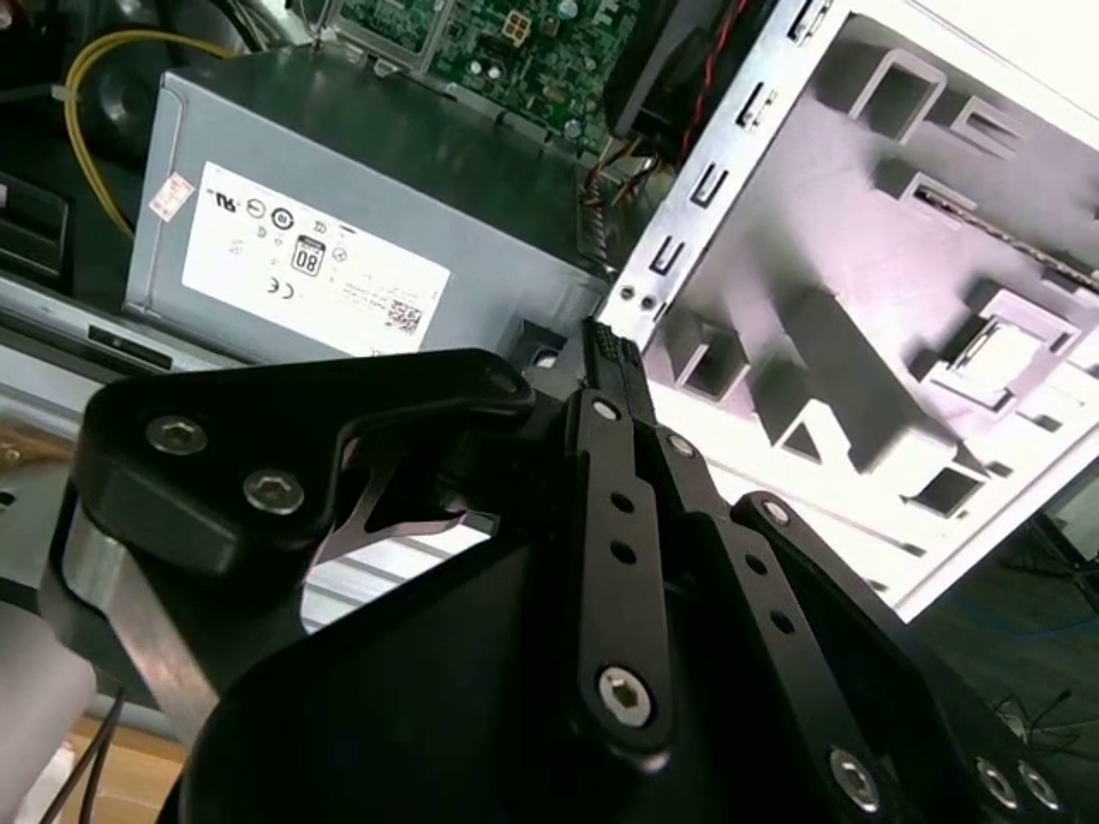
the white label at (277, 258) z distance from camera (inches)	8.4
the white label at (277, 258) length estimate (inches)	3.1
